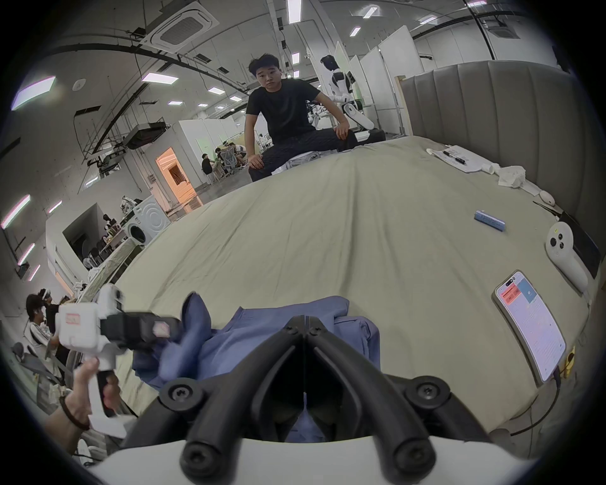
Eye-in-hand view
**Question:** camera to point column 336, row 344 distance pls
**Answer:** 7.3 cm

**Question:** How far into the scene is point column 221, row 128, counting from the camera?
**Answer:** 609.9 cm

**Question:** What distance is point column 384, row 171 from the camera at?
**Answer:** 50.0 cm

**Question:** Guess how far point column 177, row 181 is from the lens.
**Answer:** 605.9 cm

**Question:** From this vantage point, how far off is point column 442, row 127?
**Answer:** 51.8 cm

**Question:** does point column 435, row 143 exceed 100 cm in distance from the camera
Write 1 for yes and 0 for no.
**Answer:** 0

